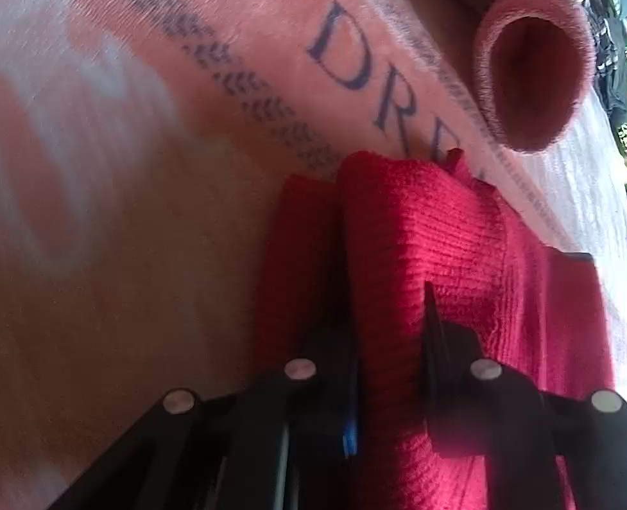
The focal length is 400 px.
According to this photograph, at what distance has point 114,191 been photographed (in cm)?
8.7

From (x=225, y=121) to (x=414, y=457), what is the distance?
0.10 m

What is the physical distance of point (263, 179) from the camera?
117mm

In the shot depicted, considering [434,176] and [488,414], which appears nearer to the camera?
[488,414]

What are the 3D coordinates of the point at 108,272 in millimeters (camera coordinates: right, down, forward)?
(-49, 6, 84)

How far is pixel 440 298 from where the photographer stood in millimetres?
122

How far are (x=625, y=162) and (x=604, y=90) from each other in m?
0.77

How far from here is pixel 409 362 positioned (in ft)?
0.29

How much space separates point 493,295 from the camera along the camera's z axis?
14.3cm

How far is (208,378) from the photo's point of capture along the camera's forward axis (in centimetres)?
9.7

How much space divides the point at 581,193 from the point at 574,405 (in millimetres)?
485

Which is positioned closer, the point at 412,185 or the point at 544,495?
the point at 544,495

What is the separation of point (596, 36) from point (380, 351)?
1.27 m

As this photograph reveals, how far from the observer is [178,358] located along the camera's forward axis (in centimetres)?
9.3

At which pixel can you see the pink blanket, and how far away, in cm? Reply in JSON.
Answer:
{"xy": [67, 47], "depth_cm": 7.7}

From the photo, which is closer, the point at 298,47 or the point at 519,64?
the point at 298,47

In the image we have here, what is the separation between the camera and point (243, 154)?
0.11 metres

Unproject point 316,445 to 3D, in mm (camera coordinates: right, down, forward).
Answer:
(-1, 37, 70)
